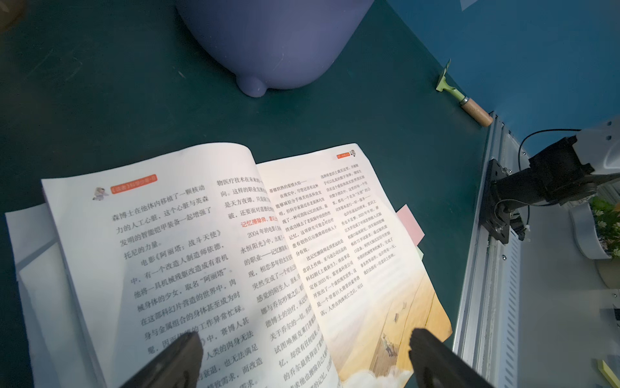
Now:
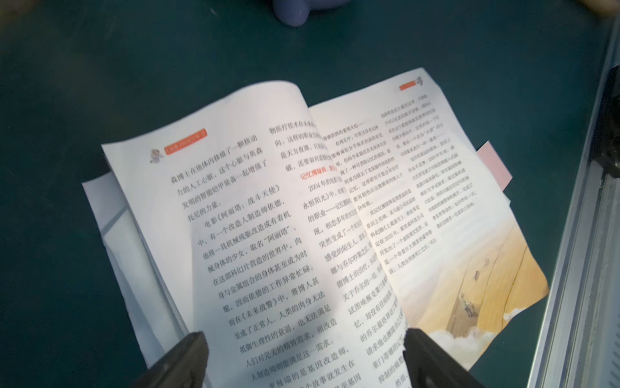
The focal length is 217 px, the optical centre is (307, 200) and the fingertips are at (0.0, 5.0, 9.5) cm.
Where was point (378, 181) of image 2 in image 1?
[315, 230]
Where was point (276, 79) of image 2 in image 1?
[230, 141]
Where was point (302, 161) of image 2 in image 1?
[244, 211]
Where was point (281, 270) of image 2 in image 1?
[213, 310]
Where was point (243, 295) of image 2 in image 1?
[171, 335]
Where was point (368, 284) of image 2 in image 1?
[296, 323]
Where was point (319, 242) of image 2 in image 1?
[253, 284]
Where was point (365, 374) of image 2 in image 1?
out of view
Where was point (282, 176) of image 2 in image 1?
[224, 222]
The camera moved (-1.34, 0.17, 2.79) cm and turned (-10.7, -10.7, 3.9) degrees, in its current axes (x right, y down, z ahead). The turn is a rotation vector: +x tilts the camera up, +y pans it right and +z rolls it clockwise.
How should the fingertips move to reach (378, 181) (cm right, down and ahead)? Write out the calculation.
Match in image 1: (315, 230)
Lens distortion: small
Without the rotation = (315, 230) rotated by (10.7, 10.7, -3.9) degrees = (357, 187)
Disparity in x = 357 - 378 = -21 px
Pixels from centre = 357 - 307 = 50 px
Depth = (focal length * move right - pixels from centre * move ahead) / disparity = (217 * (-1.34) - 50 * 2.79) / (-21) = (-290.78 - 139.5) / (-21) = -430.28 / (-21) = 20.5 cm
Right of the camera = (x - centre x) * depth / focal length = (378 - 307) * 20.5 / 217 = 6.7 cm
Down from the camera = (y - centre y) * depth / focal length = (181 - 200) * 20.5 / 217 = -1.8 cm
Offset = (right, down, depth) - fingertips = (6.7, -1.8, 20.5) - (0.0, 5.0, 9.5) = (6.7, -6.8, 11.0) cm
Between the fingers? no
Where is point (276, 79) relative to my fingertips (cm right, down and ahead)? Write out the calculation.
Match in image 1: (230, 141)
Lens distortion: small, but non-square pixels can throw off triangulation
Estimated depth ~ 19.6 cm
Right of the camera ~ -2.8 cm
Down from the camera ~ -10.2 cm
Offset = (right, down, depth) - fingertips = (-2.8, -10.2, 19.6) - (0.0, 5.0, 9.5) = (-2.8, -15.2, 10.1) cm
Between the fingers? no
